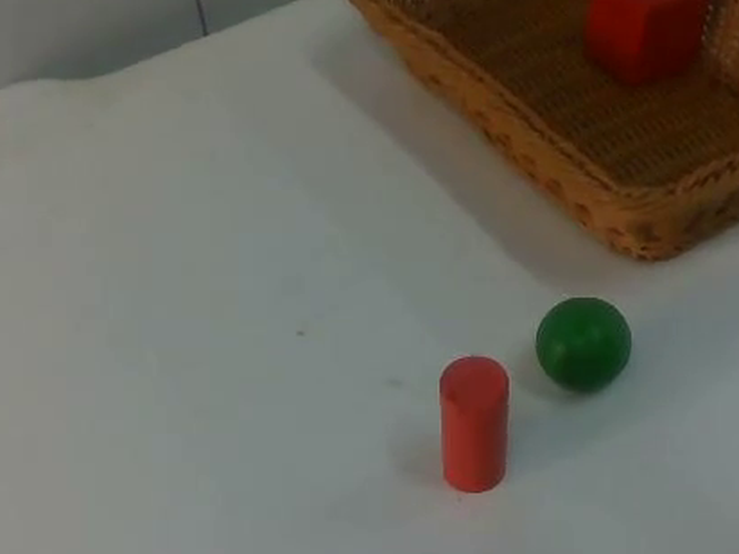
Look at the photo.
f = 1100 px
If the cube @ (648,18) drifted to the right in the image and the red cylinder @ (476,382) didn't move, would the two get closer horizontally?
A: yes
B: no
B
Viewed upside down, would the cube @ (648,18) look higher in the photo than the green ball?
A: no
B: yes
A
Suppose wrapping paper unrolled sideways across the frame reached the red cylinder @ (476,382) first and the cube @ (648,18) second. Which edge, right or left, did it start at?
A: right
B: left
B
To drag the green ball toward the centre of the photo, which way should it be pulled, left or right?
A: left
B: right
A
